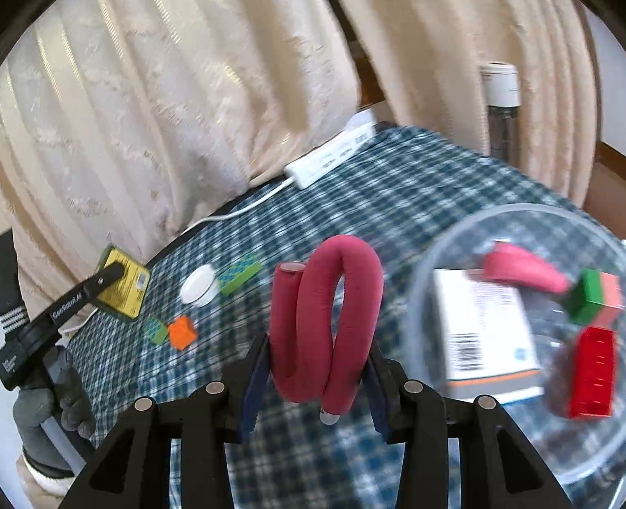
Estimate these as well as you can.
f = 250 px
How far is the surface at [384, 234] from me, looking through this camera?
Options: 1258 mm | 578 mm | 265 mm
265 mm

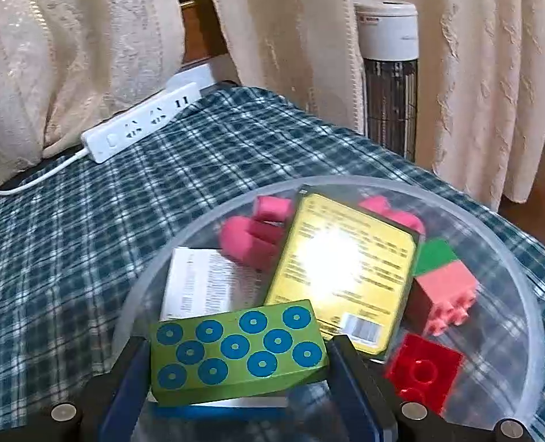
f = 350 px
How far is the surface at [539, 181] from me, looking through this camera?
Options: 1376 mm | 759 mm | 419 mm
1376 mm

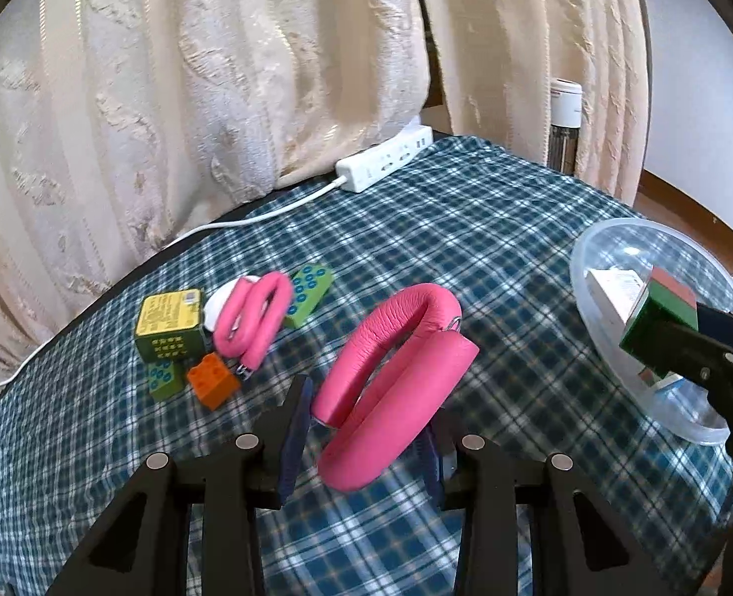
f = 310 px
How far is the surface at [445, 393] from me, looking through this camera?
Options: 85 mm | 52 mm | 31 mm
85 mm

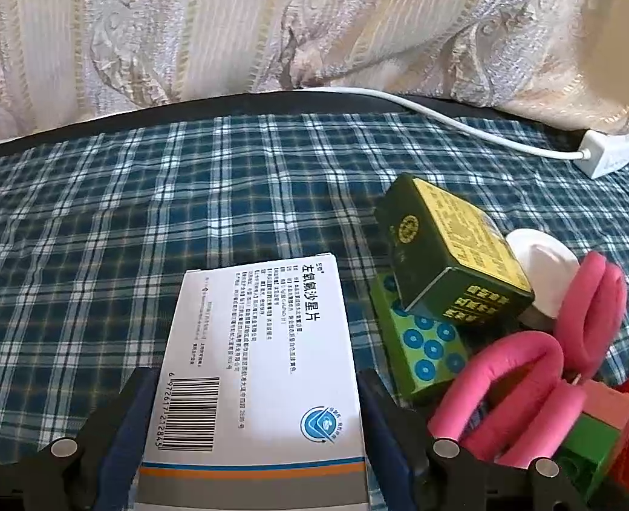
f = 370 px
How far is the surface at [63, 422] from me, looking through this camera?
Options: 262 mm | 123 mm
123 mm

